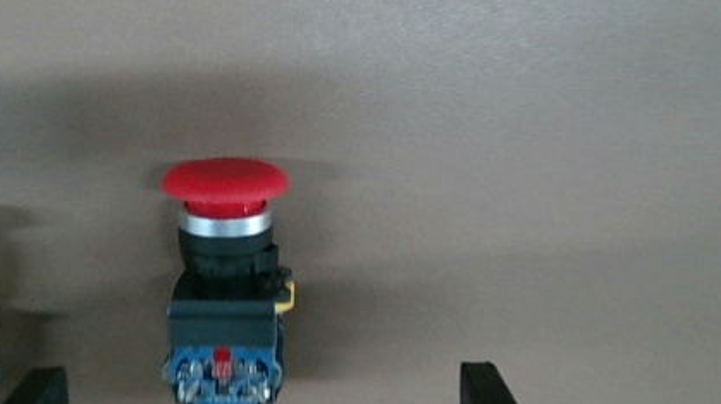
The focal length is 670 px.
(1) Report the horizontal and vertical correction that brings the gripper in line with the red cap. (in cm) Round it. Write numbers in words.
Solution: left one centimetre, then up four centimetres
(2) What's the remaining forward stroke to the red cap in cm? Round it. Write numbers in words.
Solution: four centimetres
